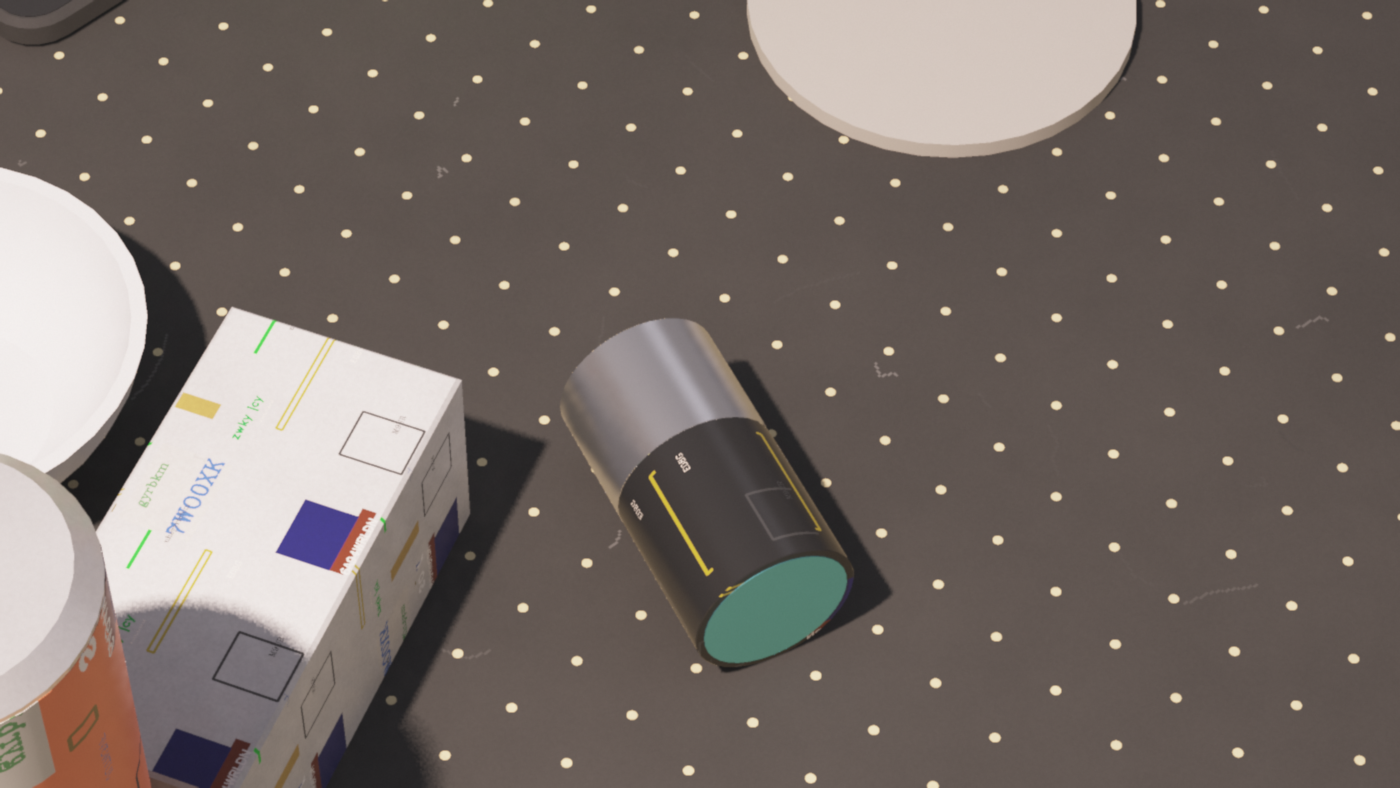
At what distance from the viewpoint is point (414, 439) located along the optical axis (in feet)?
2.12

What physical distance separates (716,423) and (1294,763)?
0.12 metres

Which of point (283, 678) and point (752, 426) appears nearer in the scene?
point (283, 678)

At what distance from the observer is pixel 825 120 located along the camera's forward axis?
753 millimetres

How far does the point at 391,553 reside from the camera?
2.119 ft

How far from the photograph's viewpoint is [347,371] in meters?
0.66

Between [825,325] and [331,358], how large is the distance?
0.11 meters

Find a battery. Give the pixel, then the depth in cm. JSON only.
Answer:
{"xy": [705, 493], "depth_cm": 65.4}

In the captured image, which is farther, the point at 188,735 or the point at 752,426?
the point at 752,426

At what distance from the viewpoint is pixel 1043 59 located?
2.497 feet

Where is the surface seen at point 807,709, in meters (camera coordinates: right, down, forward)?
(0.020, 0.059, 0.664)

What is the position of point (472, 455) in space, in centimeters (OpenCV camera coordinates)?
(-4.5, 1.2, 69.9)

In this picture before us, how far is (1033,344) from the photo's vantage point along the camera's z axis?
0.72 meters

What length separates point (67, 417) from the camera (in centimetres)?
69.5

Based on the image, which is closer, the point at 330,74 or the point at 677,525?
the point at 677,525

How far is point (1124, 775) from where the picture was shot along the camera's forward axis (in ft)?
2.15

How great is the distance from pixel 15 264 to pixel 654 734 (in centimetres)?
16.4

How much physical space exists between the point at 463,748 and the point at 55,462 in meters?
0.09
